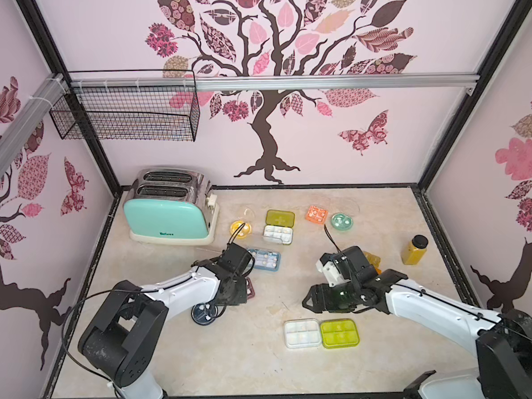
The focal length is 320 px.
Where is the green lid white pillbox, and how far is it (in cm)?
(334, 333), 86.8 cm
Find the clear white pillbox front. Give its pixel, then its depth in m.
(298, 333), 0.872 m
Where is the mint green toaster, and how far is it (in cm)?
(172, 206), 97.5 cm
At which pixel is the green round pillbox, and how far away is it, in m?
(340, 221), 1.127 m
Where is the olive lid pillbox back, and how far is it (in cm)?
(278, 228), 110.5 cm
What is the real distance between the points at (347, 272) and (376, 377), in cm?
31.4
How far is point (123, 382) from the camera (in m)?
0.462
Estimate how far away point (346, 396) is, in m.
0.786
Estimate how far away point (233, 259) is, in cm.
74.7
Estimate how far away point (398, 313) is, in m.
0.608
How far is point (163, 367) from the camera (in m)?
0.845
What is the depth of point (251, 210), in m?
1.178
